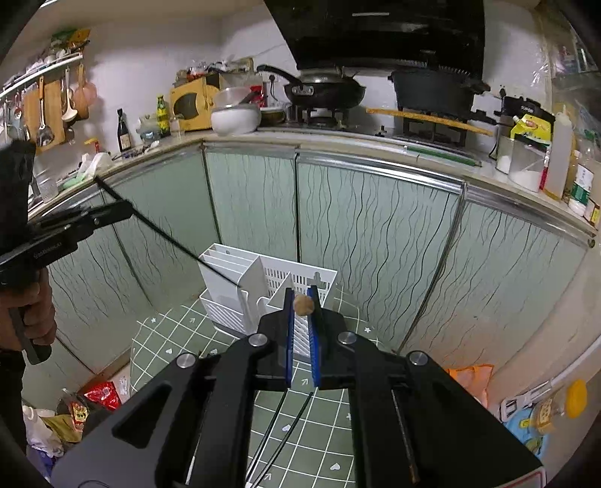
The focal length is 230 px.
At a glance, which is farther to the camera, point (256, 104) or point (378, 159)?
point (256, 104)

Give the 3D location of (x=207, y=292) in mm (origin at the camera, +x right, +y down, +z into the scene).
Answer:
(-181, 105, 426)

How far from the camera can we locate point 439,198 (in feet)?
1.48

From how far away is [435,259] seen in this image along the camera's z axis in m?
0.52

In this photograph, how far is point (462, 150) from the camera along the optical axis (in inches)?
21.11

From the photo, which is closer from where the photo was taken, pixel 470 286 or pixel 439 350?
pixel 470 286

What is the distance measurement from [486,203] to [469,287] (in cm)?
23.1

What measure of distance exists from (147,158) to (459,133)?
107.5cm

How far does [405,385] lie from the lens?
0.198 ft

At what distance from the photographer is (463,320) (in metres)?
0.52

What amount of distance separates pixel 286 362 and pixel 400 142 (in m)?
0.61

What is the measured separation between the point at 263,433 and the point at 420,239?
54.7 centimetres

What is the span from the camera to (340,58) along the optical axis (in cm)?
82.1

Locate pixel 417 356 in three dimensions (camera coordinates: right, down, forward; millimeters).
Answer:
(42, 41, 66)

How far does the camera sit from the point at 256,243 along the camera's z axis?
91.7cm

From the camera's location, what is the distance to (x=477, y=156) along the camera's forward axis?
54.7 cm

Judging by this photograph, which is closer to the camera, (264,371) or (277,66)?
(264,371)

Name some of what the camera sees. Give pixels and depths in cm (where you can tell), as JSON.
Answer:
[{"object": "black wok", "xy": [322, 89], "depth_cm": 65.7}, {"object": "pale green cabinet doors", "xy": [375, 240], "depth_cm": 60.6}, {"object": "dark pot", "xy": [431, 94], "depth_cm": 49.4}, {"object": "white plastic utensil caddy", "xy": [262, 293]}, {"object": "slim black chopstick", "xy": [168, 238]}, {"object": "green tiled mat", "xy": [180, 338], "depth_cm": 43.8}]
